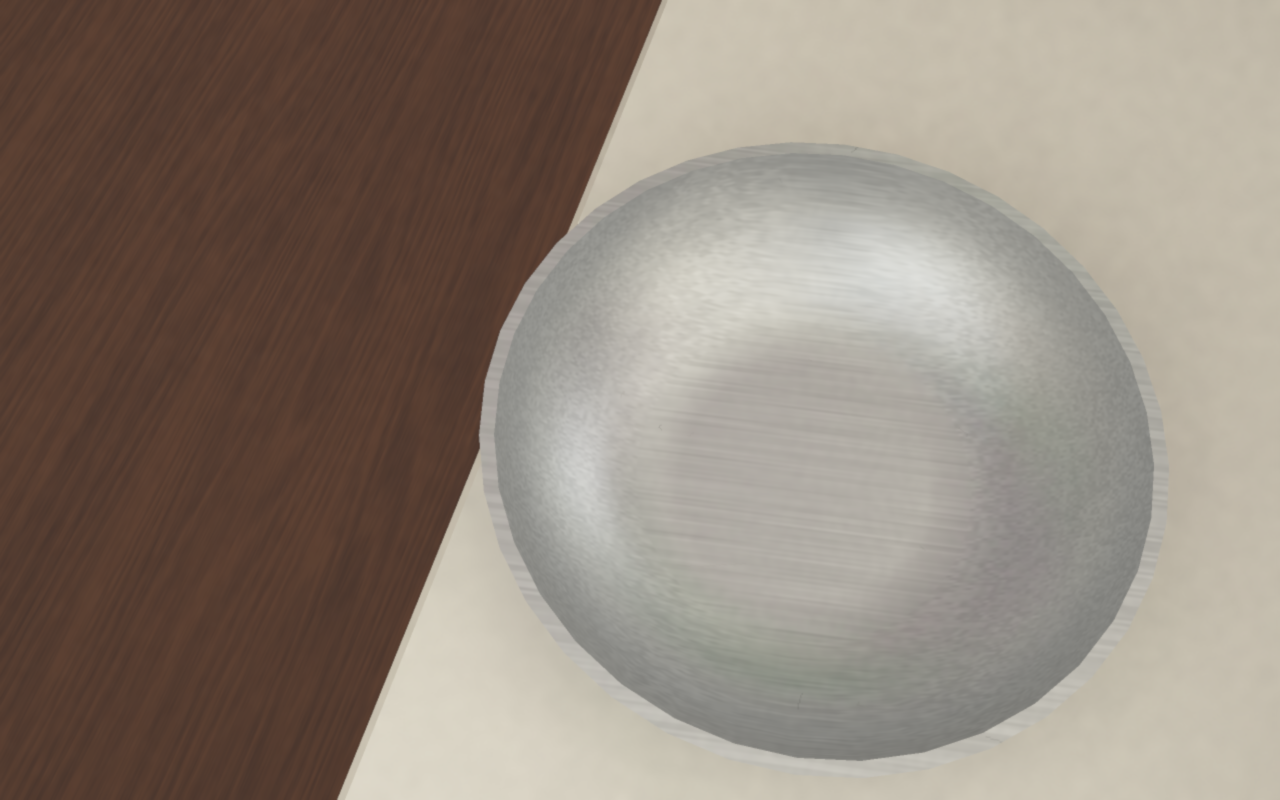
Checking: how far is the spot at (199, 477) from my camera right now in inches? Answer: The camera sees the spot at (199, 477) at a depth of 39.2 inches.
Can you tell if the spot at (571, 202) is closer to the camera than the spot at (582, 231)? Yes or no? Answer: No.
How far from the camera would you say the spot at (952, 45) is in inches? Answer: The camera sees the spot at (952, 45) at a depth of 13.2 inches.
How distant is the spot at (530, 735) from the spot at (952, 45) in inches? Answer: Going straight from the spot at (952, 45) to the spot at (530, 735) covers 8.4 inches.
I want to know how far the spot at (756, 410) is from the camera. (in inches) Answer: By my estimate, the spot at (756, 410) is 11.2 inches from the camera.
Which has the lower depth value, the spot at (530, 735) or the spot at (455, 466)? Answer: Of the two, the spot at (530, 735) and the spot at (455, 466), the one nearest the camera is the spot at (530, 735).
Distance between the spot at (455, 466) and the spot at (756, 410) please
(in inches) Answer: As the crow flies, the spot at (455, 466) to the spot at (756, 410) is 29.2 inches.
